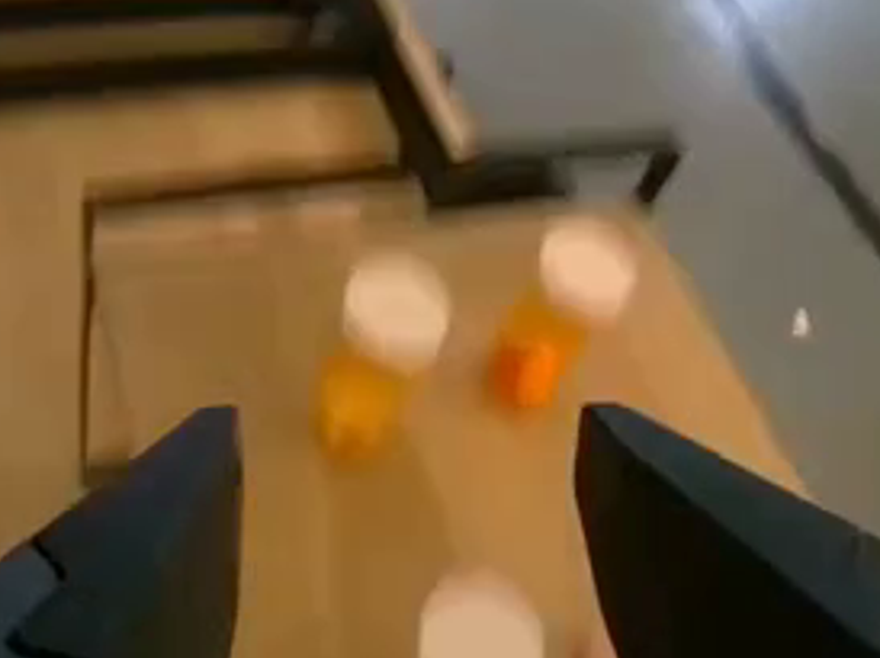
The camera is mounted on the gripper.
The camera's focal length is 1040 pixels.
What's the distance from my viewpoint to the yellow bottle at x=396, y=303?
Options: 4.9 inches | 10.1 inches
10.1 inches
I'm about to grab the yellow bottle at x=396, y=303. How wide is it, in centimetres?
2.3 centimetres
